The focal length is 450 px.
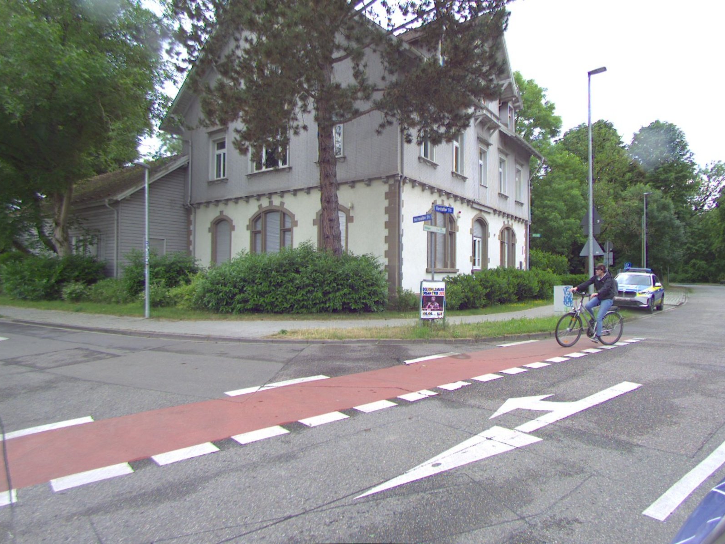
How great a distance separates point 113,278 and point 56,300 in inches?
101

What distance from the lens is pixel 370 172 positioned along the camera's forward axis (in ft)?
55.1

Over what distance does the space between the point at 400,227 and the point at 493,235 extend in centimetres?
989

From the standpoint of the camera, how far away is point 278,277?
13.4 m

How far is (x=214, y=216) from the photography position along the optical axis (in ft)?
74.1

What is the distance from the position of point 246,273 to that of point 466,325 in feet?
21.8

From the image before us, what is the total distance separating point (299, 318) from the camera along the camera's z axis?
13.0 meters

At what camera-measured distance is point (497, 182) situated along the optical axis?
24.3 meters

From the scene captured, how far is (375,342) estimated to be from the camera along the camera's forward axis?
9.79 meters

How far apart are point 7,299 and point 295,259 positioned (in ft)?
50.8

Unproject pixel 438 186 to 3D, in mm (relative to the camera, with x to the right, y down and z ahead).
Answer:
(3169, -3407, 18536)

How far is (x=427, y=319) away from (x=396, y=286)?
3923 mm

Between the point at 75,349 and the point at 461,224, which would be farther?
the point at 461,224

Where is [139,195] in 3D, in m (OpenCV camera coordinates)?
(-10.87, -3.58, 21.93)

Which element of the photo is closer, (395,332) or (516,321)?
(395,332)

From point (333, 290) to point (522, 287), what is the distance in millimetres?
10327

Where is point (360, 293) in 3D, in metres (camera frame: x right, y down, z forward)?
(-0.06, 0.62, 13.76)

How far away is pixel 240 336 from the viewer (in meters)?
10.1

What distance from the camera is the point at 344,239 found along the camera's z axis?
17.9 m

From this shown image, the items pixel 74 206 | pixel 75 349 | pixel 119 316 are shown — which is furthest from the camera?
pixel 74 206

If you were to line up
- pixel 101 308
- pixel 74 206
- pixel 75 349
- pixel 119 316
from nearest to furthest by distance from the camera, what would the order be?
1. pixel 75 349
2. pixel 119 316
3. pixel 101 308
4. pixel 74 206

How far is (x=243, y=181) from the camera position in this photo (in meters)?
21.0
